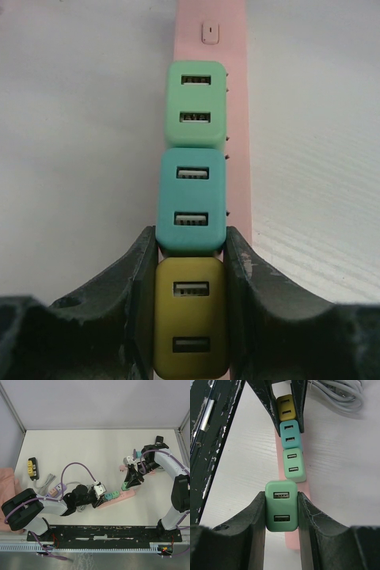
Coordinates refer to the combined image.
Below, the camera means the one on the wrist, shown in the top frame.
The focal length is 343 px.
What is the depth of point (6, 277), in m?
0.19
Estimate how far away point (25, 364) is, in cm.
3.3
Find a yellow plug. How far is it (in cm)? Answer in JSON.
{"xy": [191, 324], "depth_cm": 11.3}
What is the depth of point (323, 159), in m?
0.21
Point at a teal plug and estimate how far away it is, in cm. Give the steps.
Location: (191, 198)
Endpoints: (191, 148), (191, 254)
Size in the image = 254 − 148 = 106 px
Real size ≈ 4.0 cm
Depth = focal length × real size ÷ size in the image = 343 × 4.0 ÷ 106 = 12.9 cm
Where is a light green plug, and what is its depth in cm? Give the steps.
Location: (196, 103)
Endpoints: (166, 104), (226, 107)
Size in the image = √((226 − 166)² + (107 − 104)²) = 60 px
Real size ≈ 2.4 cm
Depth = focal length × real size ÷ size in the image = 343 × 2.4 ÷ 60 = 13.7 cm
